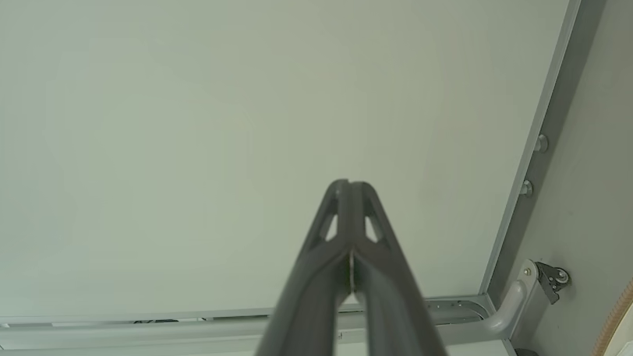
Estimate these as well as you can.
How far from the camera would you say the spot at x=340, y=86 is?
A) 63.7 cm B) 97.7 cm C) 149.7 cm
A)
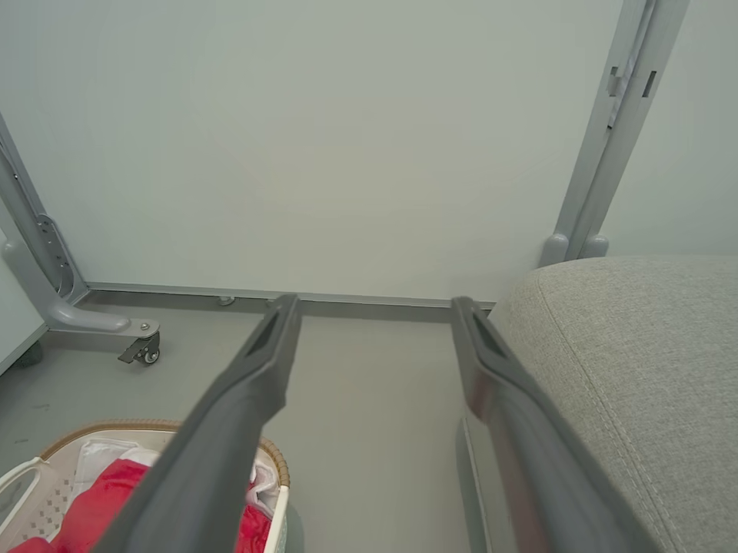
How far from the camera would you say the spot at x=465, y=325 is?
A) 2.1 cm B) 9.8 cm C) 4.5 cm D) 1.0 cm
B)
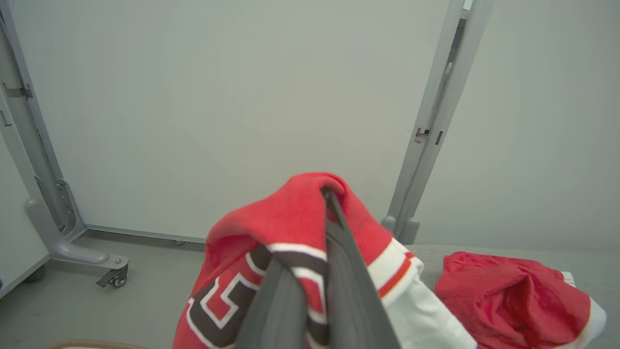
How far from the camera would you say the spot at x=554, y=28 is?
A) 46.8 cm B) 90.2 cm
A)
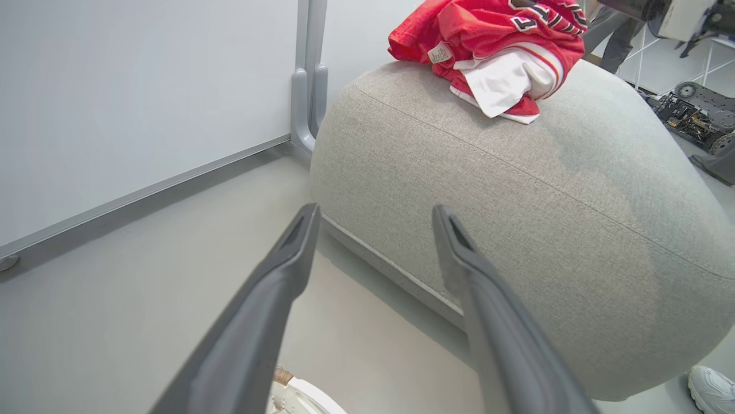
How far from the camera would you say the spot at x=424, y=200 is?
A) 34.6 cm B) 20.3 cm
A)
